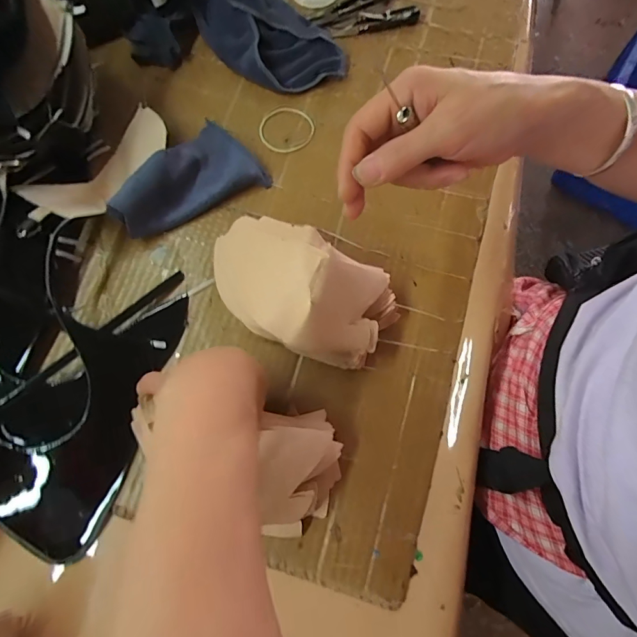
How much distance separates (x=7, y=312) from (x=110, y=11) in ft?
1.169

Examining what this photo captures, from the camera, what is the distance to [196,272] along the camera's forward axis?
1.242 feet

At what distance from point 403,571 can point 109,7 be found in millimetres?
641

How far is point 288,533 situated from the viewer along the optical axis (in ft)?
1.037

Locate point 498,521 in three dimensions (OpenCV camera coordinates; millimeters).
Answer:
(150, 169, 326)

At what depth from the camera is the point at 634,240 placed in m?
0.357

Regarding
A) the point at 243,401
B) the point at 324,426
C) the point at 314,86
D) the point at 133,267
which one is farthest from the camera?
the point at 314,86

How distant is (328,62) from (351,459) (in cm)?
40.7

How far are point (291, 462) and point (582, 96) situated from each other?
0.300 meters

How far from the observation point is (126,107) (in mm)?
413

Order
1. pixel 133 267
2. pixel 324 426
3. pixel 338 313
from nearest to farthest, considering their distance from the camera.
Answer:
pixel 338 313
pixel 324 426
pixel 133 267

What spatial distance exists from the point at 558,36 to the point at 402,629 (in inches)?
75.64

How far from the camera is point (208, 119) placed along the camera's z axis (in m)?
0.412

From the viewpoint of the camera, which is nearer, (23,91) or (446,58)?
(23,91)

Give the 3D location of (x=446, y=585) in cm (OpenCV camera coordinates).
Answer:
(9.8, 20.4, 30.1)

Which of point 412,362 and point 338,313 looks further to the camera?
point 412,362

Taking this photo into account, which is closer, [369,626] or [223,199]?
[369,626]

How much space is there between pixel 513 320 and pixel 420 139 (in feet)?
0.805

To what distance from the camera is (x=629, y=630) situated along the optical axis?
0.891ft

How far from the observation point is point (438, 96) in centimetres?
22.4

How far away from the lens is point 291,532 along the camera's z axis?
31.6cm

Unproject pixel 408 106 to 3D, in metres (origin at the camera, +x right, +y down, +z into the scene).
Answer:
(0.053, -0.124, 0.230)

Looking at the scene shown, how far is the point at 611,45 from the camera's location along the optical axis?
145.2 centimetres
